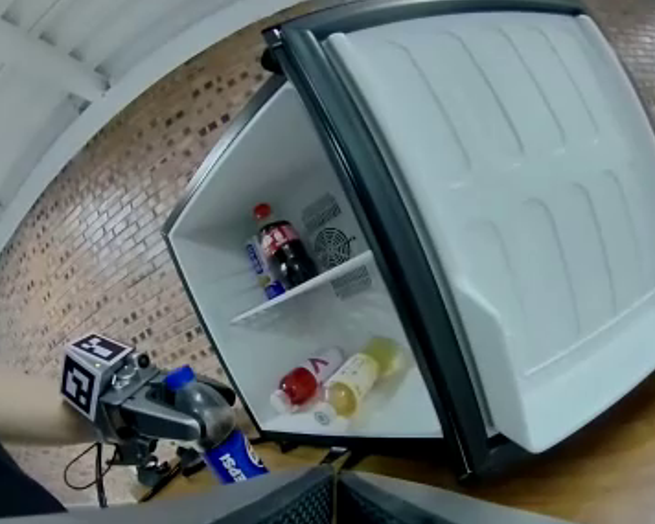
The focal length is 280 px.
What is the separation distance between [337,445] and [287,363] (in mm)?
238

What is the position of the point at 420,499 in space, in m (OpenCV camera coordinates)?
(0.029, 0.072, 0.062)

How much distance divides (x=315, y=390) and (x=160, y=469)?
0.453 meters

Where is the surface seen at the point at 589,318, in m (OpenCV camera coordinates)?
(0.255, 0.041, 0.202)

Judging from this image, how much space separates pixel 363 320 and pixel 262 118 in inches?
15.14

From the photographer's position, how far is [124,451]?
23.3 centimetres

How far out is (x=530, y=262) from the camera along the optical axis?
0.682 ft

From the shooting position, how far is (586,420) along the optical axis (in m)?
0.140

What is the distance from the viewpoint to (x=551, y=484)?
0.158 metres

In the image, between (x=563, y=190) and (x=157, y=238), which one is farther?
(x=157, y=238)

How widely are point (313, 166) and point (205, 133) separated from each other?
109.7 centimetres

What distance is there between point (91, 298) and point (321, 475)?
6.107 ft

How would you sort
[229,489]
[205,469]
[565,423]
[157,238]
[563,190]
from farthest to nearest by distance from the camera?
[157,238] → [205,469] → [563,190] → [565,423] → [229,489]

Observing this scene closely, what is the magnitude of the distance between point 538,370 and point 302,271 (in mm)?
340

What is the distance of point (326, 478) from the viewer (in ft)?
0.259

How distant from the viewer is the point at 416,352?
205 mm

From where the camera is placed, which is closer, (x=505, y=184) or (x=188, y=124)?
(x=505, y=184)

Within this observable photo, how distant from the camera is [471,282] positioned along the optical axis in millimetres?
206

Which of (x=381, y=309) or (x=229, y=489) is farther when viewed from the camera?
(x=381, y=309)

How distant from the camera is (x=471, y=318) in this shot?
7.08 inches

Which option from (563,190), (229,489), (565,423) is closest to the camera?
(229,489)

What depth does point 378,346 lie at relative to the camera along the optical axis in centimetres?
47.4

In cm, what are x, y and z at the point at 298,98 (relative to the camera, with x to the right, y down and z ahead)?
(-2.4, -13.7, 22.6)
